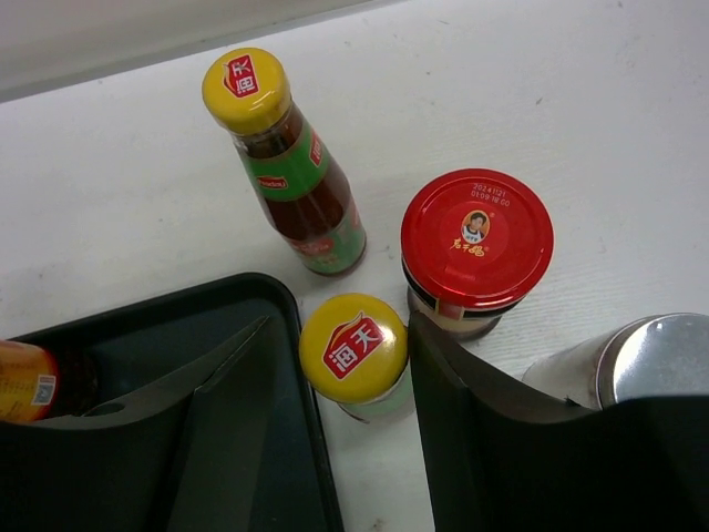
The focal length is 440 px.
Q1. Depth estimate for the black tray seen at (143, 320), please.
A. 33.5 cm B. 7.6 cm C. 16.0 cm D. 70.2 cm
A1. A

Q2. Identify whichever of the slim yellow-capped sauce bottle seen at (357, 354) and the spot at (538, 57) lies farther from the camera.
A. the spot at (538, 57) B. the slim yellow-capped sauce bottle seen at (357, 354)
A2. A

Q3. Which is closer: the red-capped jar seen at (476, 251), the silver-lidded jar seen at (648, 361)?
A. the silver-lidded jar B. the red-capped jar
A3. A

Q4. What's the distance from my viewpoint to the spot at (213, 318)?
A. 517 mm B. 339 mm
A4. B

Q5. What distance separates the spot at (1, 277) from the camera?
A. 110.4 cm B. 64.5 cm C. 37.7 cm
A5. C

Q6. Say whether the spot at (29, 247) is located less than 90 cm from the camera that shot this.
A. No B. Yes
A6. B

